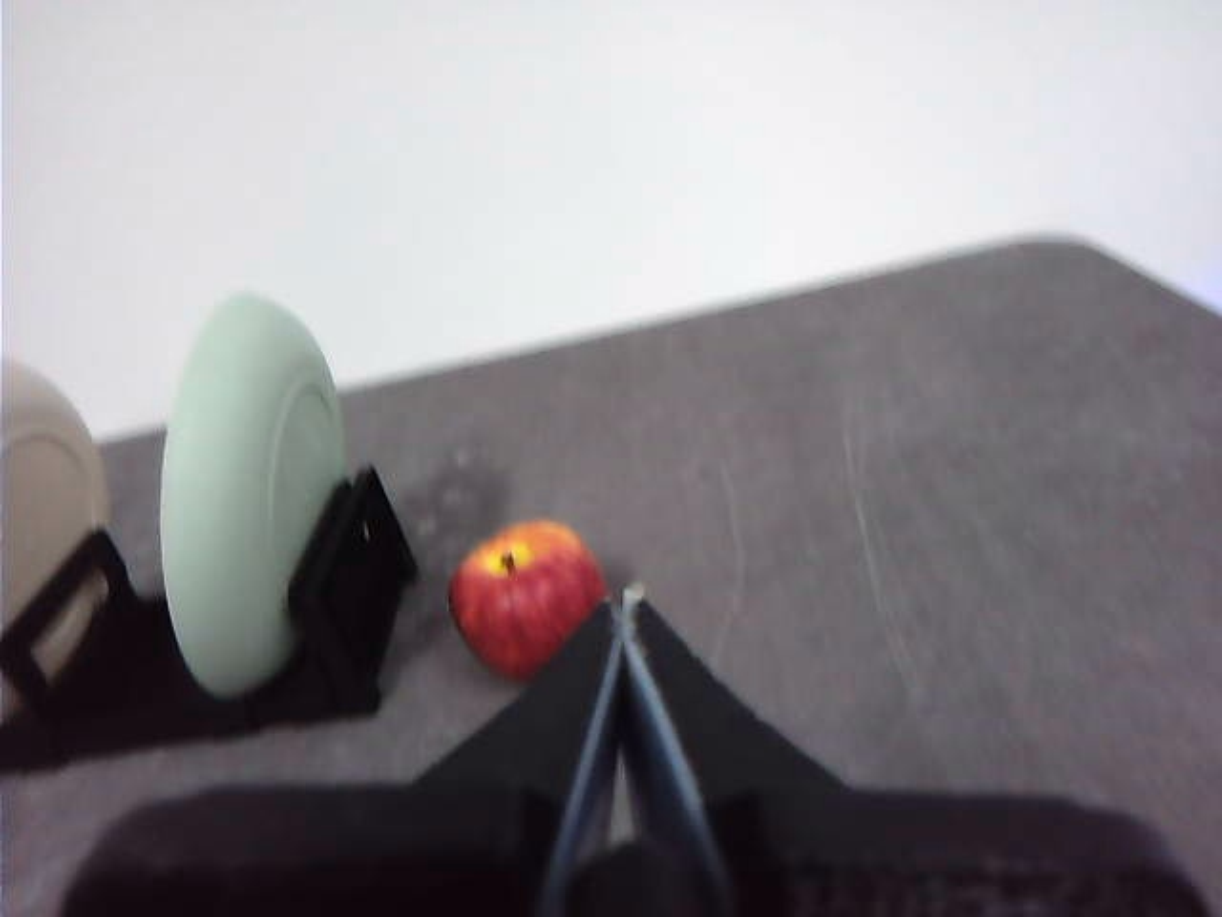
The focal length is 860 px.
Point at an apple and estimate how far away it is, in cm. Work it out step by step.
Position in the image: (524, 591)
Endpoints: (470, 645), (578, 537)
Apparent span = sqrt((578 - 470)^2 + (645 - 537)^2) = 153 px
True span ≈ 7.2 cm
Distance from the camera = focal length * true span / apparent span = 860 * 7.2 / 153 = 40.5 cm
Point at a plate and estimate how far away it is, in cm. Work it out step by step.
Position in the image: (252, 463)
Endpoints: (191, 672), (294, 318)
Apparent span = sqrt((294 - 191)^2 + (672 - 318)^2) = 369 px
True span ≈ 16.9 cm
Distance from the camera = focal length * true span / apparent span = 860 * 16.9 / 369 = 39.4 cm
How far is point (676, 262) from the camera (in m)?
0.768
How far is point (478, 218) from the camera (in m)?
0.740
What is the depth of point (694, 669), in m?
0.105
